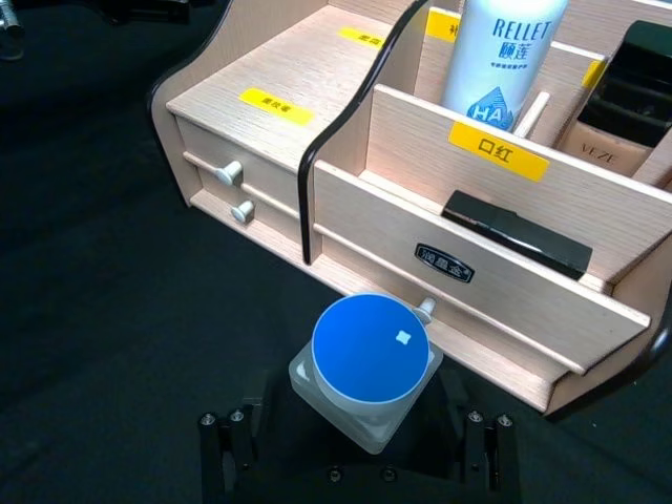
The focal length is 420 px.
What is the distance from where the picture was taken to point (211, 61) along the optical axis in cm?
26.3

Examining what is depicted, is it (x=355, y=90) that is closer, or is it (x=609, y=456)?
(x=609, y=456)

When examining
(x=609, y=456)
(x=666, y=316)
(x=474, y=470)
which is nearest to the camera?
(x=474, y=470)

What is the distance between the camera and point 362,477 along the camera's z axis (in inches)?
4.03

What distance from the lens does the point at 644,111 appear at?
0.611ft

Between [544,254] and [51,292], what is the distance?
295 mm

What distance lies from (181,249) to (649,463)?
0.30 meters

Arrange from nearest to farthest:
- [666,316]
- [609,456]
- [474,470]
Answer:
[474,470], [666,316], [609,456]

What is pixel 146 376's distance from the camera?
0.23 metres

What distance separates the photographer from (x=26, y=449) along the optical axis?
0.689 ft

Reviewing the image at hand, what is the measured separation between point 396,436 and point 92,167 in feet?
1.00

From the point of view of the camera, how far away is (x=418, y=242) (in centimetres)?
20.2

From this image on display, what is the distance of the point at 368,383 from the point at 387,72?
0.17 metres

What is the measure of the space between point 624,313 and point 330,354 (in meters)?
0.12

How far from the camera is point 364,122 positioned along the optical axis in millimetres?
236

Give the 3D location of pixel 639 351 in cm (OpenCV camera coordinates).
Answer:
(11.6, 3.7, 15.5)

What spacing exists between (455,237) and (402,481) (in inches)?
4.37

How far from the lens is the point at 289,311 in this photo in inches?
10.16

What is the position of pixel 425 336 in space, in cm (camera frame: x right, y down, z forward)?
(4.2, 3.8, 18.7)

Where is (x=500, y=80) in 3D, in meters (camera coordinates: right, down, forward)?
(0.080, -0.083, 0.197)

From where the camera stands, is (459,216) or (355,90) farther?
(355,90)

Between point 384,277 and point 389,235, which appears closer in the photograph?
point 389,235

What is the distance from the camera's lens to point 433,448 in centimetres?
21.4
